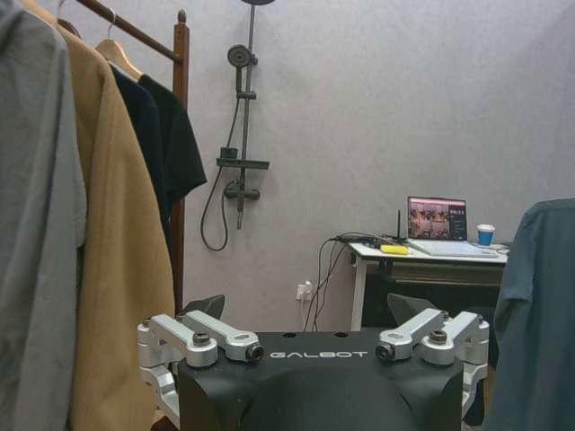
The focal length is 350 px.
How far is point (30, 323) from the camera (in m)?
0.430
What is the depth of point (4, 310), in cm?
41.9
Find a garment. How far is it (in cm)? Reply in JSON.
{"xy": [42, 192], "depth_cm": 43.6}
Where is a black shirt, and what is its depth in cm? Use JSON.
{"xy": [182, 161], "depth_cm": 74.2}
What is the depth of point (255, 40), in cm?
187.8
